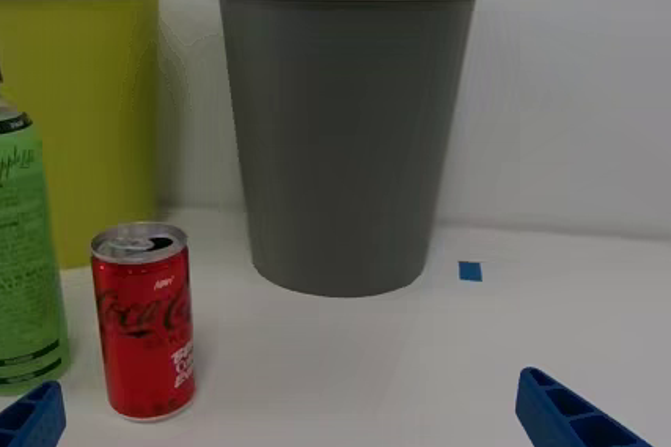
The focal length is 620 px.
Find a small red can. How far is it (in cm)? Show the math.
Pixel: (146, 326)
Opposite edges: (137, 224), (154, 419)
Span in pixels = √((154 - 137)² + (419 - 224)²) = 196 px
Real span ≈ 11.1 cm
Distance = focal length × real span / span in pixels = 620 × 11.1 / 196 = 35.1 cm
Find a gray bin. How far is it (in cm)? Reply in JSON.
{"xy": [343, 140], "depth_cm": 44.1}
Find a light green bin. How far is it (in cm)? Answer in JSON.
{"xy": [82, 120], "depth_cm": 49.1}
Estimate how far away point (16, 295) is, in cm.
35.4
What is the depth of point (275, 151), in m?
0.46
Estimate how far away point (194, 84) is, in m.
0.64
